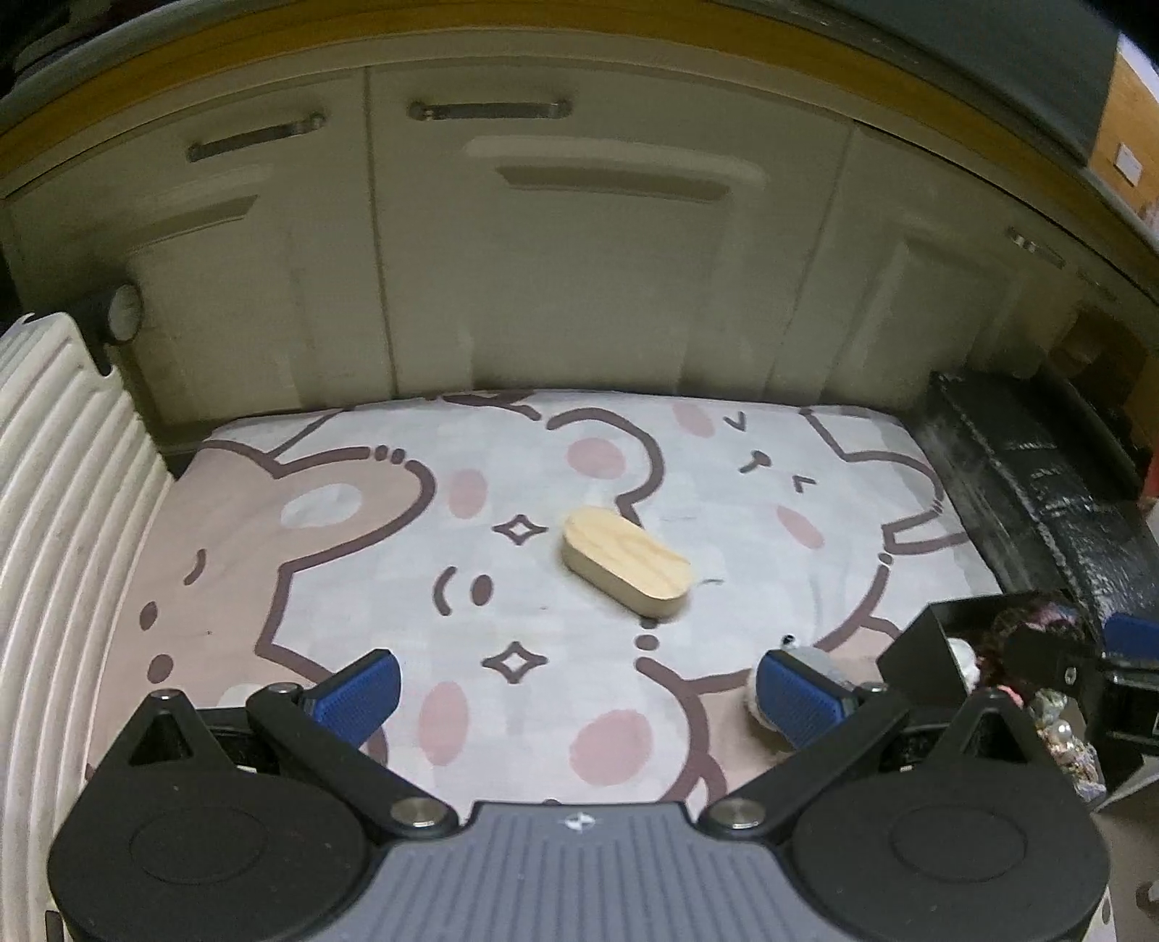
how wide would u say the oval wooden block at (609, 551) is The breadth of the oval wooden block at (609, 551) is about 4.8 centimeters.
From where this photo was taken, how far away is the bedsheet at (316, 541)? The bedsheet at (316, 541) sits 35.3 centimeters from the camera.
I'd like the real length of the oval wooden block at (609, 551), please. In the real world, the longest dimension of the oval wooden block at (609, 551) is about 9.2 centimeters.
